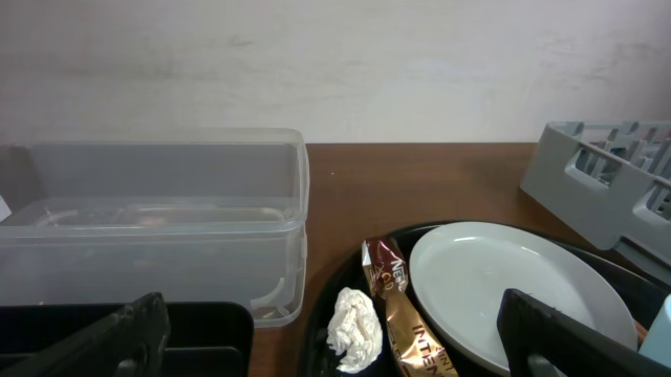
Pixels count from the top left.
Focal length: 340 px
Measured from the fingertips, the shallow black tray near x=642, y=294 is 38 centimeters away.
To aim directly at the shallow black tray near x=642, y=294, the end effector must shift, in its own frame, down.
